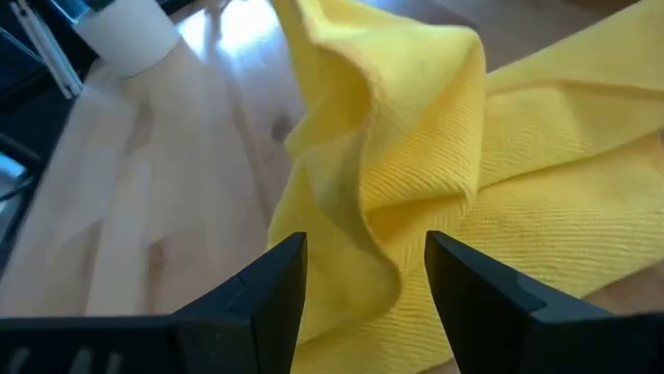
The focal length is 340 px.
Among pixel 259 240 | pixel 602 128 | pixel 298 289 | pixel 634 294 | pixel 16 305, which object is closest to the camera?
pixel 298 289

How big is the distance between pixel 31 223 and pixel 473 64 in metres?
0.366

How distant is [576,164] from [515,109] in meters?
0.039

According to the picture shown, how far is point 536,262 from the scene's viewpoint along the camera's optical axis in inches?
4.92

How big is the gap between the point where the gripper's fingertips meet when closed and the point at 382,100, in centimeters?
4.9

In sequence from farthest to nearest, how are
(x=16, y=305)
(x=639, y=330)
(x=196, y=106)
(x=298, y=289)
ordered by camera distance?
(x=196, y=106)
(x=16, y=305)
(x=298, y=289)
(x=639, y=330)

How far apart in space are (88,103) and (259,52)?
26.2cm

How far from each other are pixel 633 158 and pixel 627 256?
4.5cm

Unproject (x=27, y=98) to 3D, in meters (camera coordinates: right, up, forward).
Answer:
(-0.510, 0.149, 0.551)

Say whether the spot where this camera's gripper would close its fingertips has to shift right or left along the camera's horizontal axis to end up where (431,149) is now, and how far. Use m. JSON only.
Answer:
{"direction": "right", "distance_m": 0.025}

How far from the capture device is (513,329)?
0.062 metres

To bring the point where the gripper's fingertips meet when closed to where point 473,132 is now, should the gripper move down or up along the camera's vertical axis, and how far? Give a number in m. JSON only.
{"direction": "up", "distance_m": 0.040}

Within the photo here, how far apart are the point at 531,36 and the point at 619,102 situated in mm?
78

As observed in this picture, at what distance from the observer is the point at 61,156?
354 mm

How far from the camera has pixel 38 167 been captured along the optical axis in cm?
35.8

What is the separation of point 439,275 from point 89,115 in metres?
0.457

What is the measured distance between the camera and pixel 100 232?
0.245 m

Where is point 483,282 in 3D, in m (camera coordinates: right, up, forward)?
(0.031, -0.020, 0.071)

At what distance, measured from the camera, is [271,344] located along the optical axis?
6.7 centimetres

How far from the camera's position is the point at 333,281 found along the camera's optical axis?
140 millimetres

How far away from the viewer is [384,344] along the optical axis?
0.128m

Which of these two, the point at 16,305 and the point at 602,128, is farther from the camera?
the point at 16,305

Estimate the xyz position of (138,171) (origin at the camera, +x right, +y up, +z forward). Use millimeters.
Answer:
(-162, 13, 275)

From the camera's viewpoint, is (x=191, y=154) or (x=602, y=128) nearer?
(x=602, y=128)

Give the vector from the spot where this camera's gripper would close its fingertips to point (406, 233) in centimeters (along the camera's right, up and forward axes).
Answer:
(1.7, 0.1, 2.0)

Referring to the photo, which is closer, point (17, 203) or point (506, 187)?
point (506, 187)

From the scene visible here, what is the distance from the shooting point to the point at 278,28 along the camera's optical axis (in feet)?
1.127
